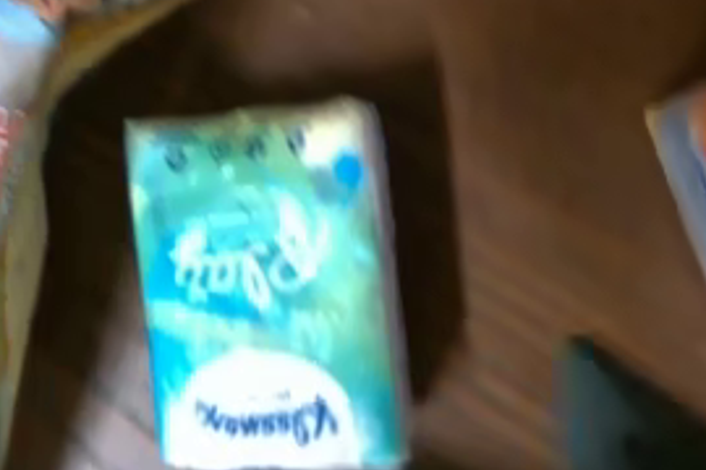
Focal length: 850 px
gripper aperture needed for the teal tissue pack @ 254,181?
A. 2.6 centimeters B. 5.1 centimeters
B. 5.1 centimeters
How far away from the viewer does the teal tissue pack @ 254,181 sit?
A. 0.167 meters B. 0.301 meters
A. 0.167 meters
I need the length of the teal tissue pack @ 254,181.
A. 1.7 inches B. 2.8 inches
B. 2.8 inches
